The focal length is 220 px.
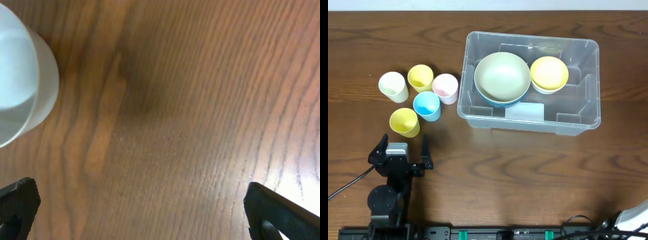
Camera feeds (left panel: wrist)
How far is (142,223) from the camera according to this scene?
19.4 cm

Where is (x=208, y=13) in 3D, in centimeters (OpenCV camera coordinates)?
(3.7, -8.3, 17.0)

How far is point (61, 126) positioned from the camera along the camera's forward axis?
19.5 centimetres

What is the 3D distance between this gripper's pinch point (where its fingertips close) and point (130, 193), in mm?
105

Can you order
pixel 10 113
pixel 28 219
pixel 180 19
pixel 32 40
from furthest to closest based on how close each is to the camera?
1. pixel 10 113
2. pixel 180 19
3. pixel 32 40
4. pixel 28 219

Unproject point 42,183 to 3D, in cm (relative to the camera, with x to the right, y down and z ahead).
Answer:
(-11.7, 6.3, 20.4)

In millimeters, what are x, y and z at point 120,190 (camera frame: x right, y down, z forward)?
(-36, 64, 194)

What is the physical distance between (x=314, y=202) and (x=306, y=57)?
108 mm

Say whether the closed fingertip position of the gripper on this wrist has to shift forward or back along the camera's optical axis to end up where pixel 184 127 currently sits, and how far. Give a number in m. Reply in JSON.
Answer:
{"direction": "forward", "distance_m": 0.087}

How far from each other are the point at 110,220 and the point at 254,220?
14.7 cm

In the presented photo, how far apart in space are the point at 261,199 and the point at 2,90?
0.766ft

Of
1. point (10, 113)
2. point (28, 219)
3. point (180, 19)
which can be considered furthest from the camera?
point (10, 113)

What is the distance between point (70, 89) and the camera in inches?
7.50

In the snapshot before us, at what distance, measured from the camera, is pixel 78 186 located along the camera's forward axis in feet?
0.654

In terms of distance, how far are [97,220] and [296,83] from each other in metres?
0.203

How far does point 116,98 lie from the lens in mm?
186

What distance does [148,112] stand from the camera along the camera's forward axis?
0.602 feet

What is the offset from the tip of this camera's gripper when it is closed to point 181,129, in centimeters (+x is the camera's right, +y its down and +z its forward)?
(2.7, -2.6, 8.7)

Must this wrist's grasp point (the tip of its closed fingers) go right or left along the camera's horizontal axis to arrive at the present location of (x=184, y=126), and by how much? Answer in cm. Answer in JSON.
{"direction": "right", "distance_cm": 2.9}

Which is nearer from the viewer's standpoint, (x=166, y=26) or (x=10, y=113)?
(x=166, y=26)

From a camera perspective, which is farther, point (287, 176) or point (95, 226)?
point (95, 226)

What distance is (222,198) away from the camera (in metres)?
0.183

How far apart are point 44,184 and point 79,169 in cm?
4.3

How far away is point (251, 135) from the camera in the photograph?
6.90 inches

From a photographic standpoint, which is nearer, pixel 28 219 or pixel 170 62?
pixel 28 219

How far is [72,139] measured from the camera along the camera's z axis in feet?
0.640

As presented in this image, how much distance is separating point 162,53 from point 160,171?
0.325ft
